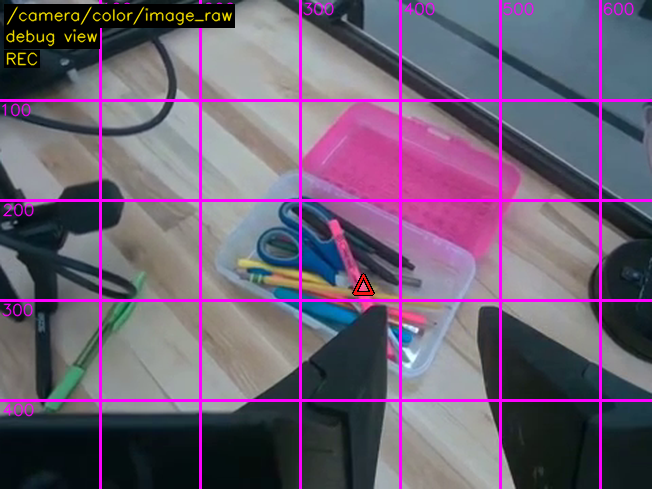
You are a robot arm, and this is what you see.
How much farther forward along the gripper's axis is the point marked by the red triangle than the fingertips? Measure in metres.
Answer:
About 0.271m.
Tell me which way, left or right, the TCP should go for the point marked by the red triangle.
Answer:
Left.
